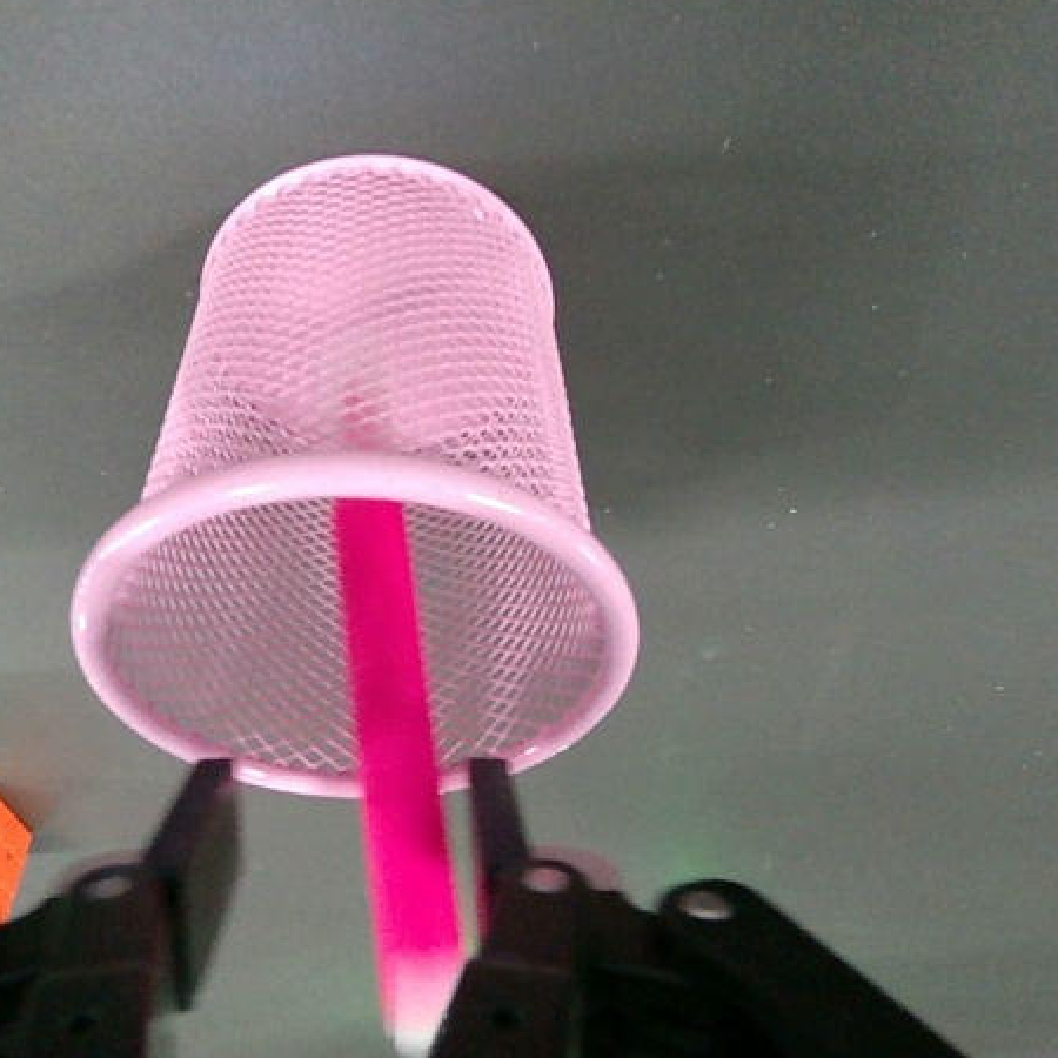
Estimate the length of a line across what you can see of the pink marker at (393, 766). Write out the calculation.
Actual span ≈ 1.2 cm
Opposite edges: (361, 770), (438, 761)
Span in pixels = √((438 − 361)² + (770 − 761)²) = 78 px
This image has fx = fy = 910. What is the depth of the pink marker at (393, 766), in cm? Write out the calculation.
Depth = focal length × actual span / span in pixels = 910 × 1.2 / 78 = 14.0 cm
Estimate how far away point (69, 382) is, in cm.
22.8
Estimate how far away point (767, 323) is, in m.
0.21
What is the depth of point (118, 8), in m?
0.17
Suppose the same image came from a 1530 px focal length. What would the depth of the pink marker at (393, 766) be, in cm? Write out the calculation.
Depth = focal length × actual span / span in pixels = 1530 × 1.2 / 78 = 23.5 cm
